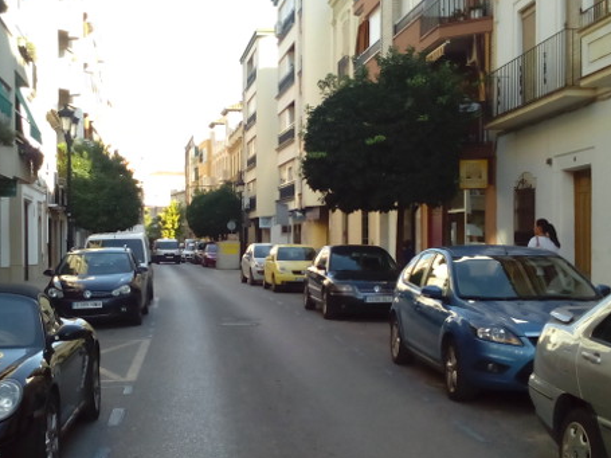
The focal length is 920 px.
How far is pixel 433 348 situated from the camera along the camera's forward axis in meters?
10.5

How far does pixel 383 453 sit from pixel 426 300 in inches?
155

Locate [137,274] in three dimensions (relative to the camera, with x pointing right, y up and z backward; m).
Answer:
(-3.39, -0.92, -18.48)

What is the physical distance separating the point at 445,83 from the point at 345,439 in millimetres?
16211

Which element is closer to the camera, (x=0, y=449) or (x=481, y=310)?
(x=0, y=449)

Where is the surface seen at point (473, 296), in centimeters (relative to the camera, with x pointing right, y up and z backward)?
(184, -74, -1026)

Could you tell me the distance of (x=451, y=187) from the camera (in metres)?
23.2

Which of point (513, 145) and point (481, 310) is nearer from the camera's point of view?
point (481, 310)

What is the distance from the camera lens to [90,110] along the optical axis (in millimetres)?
66047

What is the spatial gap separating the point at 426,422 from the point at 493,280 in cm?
248

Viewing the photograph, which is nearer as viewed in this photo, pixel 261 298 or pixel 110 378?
pixel 110 378

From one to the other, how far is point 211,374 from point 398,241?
1581cm

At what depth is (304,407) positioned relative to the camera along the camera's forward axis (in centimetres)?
926

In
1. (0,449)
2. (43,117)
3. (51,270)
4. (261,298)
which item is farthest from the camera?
(43,117)

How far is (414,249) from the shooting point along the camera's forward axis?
93.6ft

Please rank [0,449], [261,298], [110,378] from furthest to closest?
[261,298], [110,378], [0,449]

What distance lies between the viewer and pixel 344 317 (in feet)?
65.9

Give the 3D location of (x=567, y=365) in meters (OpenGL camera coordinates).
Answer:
(1.73, -0.91, -6.21)

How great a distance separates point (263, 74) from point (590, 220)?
52746 mm

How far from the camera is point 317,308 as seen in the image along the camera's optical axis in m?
21.8

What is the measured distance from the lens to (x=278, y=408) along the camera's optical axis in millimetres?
9167

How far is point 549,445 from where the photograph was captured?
302 inches

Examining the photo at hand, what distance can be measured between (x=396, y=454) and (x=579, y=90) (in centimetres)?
1219
